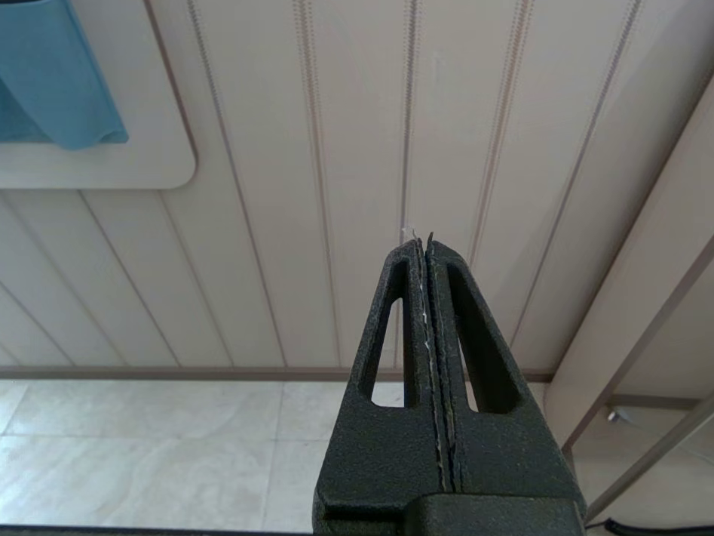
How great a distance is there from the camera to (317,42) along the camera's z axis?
1.766 feet

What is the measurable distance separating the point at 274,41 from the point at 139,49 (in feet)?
0.472

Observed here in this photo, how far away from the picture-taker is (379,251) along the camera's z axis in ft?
2.653

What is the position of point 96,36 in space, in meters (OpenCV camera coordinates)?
(-0.275, -0.245, 0.532)

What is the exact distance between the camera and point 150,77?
0.565 meters

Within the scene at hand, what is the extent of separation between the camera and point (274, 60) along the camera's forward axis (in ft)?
1.833

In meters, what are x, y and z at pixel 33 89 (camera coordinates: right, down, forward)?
(-0.351, -0.194, 0.548)

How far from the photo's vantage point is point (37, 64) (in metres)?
0.528

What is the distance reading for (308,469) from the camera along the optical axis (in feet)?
3.611

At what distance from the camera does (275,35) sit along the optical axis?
536 millimetres

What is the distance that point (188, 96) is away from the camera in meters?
0.597

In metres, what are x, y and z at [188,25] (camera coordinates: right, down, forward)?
(-0.180, -0.259, 0.533)

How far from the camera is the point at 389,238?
2.551 feet
